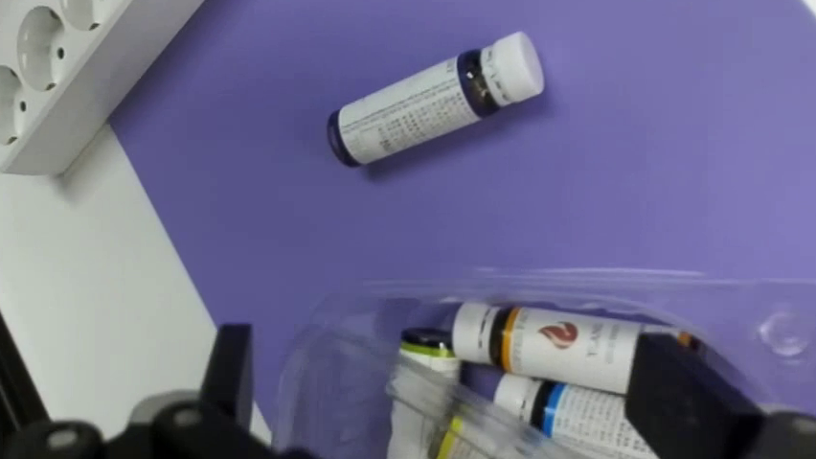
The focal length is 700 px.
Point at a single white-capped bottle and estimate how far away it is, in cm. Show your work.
Pixel: (415, 111)
Opposite edges: (332, 146), (539, 58)
Size in the image = sqrt((539 - 332)^2 + (146 - 58)^2) = 225 px
Physical size: about 8.0 cm
Depth = focal length * physical size / size in the image = 700 * 8.0 / 225 = 24.9 cm
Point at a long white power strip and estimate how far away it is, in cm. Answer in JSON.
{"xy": [138, 55], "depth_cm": 34.0}
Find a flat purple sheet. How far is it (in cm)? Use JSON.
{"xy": [598, 174], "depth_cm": 24.3}
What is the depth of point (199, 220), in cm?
34.9
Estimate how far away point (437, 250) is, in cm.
27.9
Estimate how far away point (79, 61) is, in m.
0.325
